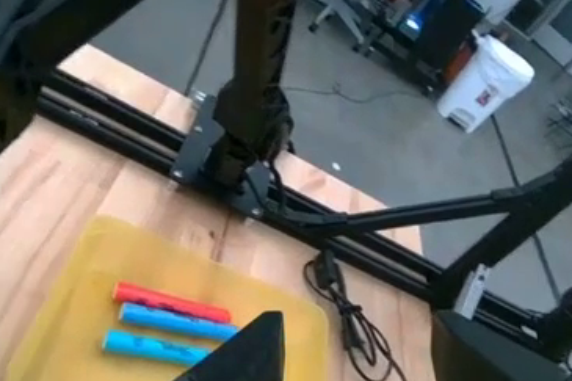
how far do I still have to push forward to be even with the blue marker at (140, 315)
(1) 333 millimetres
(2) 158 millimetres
(1)
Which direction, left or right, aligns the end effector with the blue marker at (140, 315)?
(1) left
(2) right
(1)
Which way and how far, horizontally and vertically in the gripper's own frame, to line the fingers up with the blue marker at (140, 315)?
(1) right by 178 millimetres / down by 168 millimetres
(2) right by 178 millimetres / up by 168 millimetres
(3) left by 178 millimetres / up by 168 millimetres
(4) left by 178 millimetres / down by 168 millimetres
(4)
